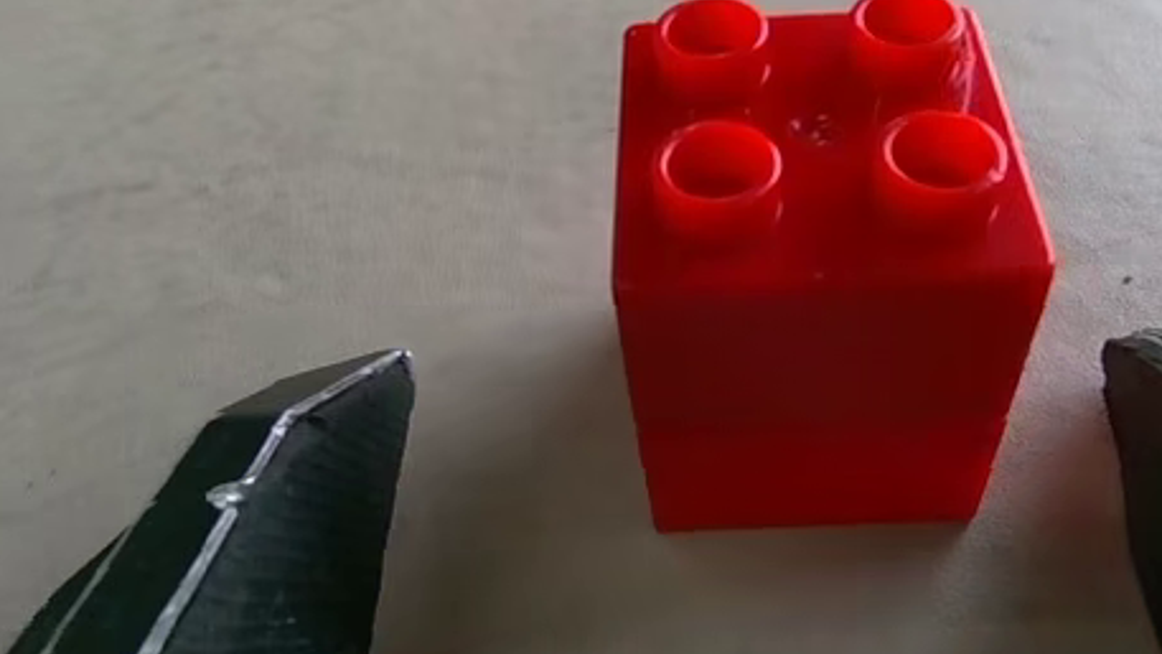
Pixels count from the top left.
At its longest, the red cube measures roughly 2 inches.
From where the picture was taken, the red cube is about 3 inches away.
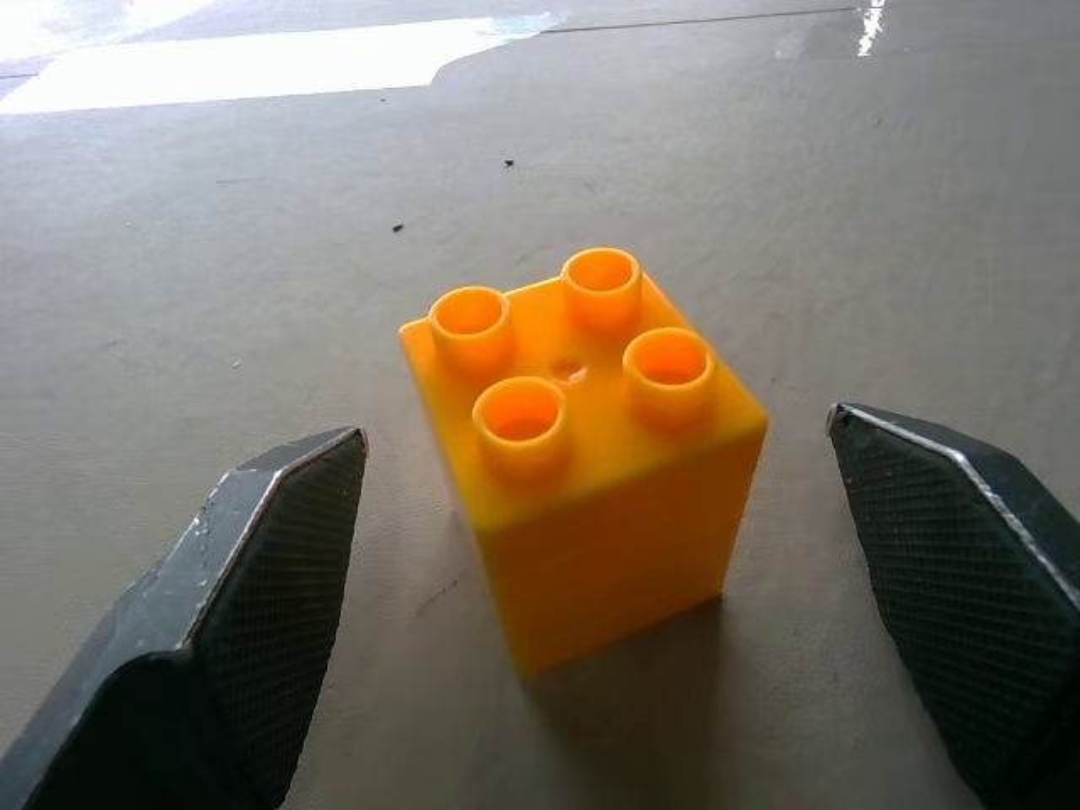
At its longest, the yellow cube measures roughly 2 inches.
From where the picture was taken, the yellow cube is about 3 inches away.
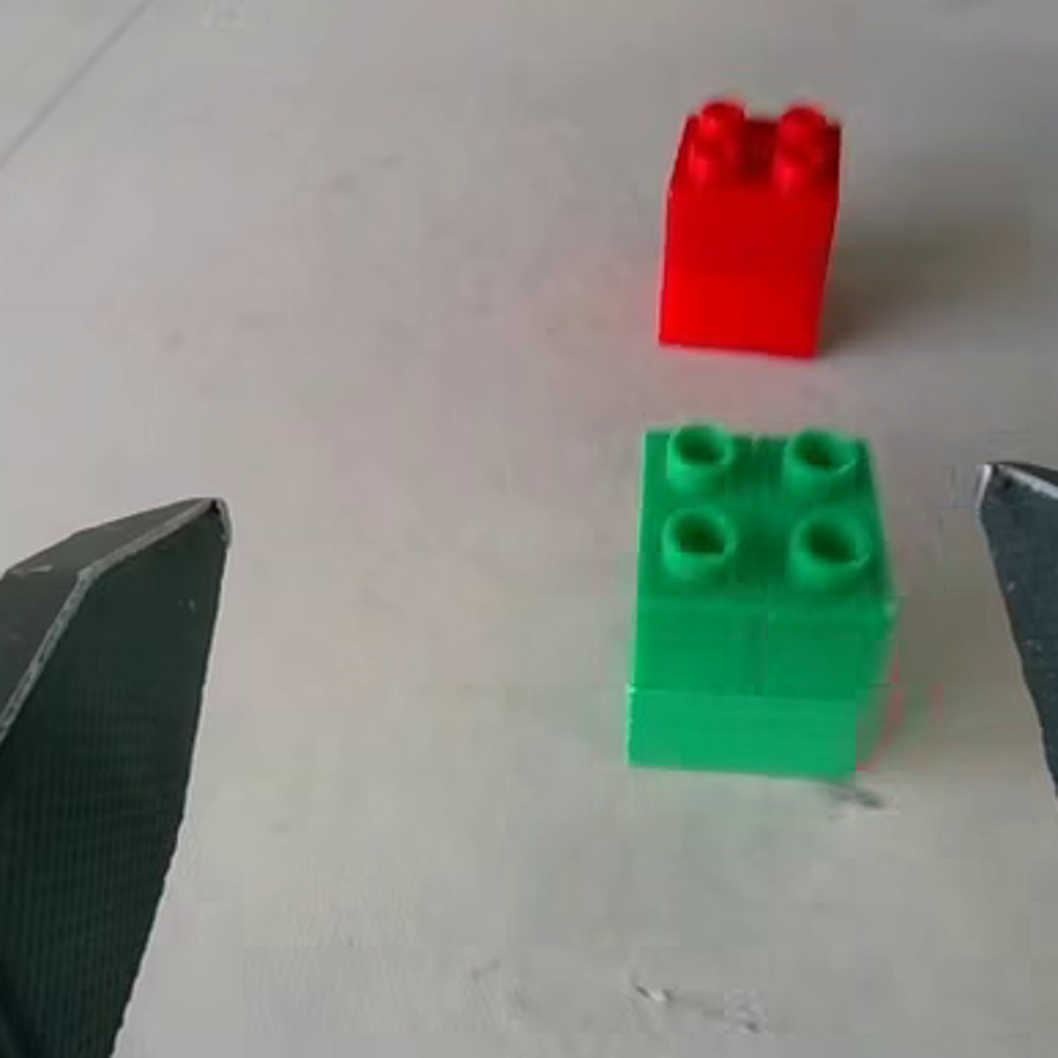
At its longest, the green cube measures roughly 2 inches.
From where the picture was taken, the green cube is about 5 inches away.
